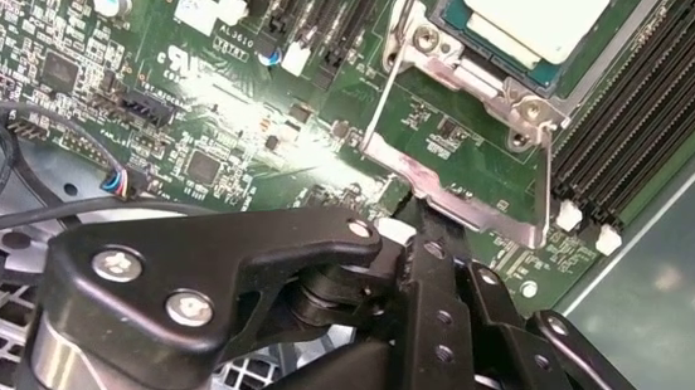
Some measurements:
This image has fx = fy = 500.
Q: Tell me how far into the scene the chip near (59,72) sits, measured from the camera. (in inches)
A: I'd say 7.1in.
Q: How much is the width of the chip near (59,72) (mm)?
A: Best guess: 12mm.
